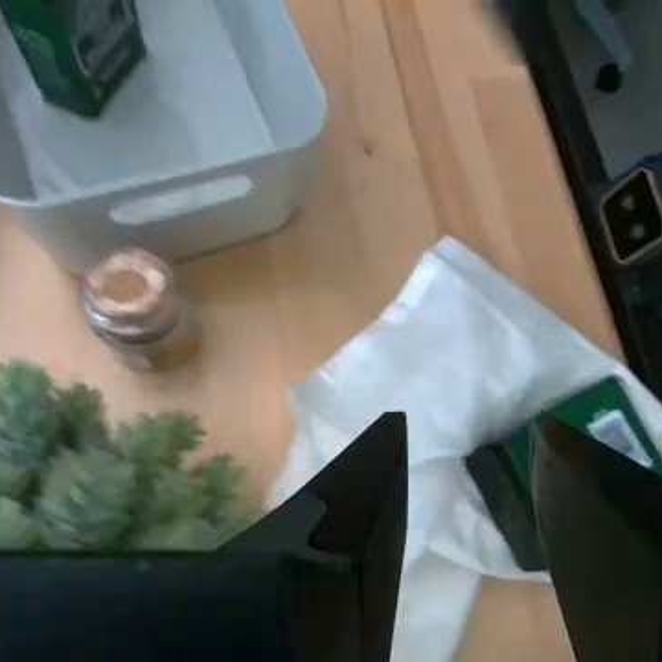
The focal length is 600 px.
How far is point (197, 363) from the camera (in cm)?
28.6
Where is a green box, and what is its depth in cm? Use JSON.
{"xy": [76, 35], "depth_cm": 26.8}
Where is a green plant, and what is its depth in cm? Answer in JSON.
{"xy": [15, 475], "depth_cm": 15.9}
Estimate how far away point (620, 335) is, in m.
0.35
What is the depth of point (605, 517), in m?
0.07
